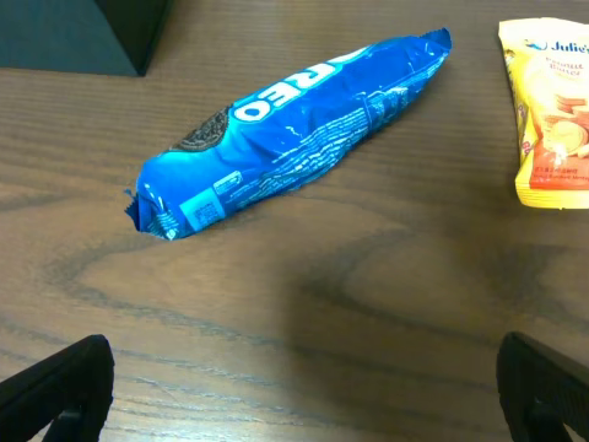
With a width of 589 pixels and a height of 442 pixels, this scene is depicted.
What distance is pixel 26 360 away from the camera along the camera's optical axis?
7.72 inches

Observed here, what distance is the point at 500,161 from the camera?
0.719ft

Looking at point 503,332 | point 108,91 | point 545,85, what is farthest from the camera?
point 108,91

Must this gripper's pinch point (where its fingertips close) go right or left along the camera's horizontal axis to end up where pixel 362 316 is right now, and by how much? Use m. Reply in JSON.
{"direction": "right", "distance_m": 0.032}

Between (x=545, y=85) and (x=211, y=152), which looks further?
(x=545, y=85)

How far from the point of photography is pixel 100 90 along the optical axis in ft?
0.84

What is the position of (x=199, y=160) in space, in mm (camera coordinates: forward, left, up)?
(185, 44, 28)

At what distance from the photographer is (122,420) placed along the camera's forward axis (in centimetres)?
18.2

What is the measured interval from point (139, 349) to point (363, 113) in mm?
161

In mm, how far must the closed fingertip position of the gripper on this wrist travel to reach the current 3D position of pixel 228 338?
106

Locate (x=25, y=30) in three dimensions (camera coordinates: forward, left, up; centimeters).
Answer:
(22.5, 15.3, 10.8)

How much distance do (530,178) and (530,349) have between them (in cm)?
13.9

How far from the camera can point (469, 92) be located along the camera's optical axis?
0.781 feet

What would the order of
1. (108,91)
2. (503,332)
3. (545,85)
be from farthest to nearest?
(108,91) → (545,85) → (503,332)

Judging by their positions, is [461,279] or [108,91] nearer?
[461,279]

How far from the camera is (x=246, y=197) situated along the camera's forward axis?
0.649 feet

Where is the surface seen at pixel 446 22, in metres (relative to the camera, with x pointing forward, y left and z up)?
(0.260, -0.100, 0.131)

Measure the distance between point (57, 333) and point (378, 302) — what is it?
6.34 inches

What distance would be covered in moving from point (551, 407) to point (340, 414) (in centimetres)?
12.0

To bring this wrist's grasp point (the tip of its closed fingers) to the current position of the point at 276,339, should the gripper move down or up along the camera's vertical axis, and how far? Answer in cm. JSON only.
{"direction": "down", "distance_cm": 2.2}

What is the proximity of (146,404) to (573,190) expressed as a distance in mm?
230

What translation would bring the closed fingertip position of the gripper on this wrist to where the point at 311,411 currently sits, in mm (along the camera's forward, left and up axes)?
(83, -6, -51)

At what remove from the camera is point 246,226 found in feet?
0.70

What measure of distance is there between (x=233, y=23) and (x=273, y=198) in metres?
0.14

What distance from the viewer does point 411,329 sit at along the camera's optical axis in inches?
7.43

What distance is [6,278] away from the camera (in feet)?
0.70

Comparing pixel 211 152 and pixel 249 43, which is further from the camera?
pixel 249 43
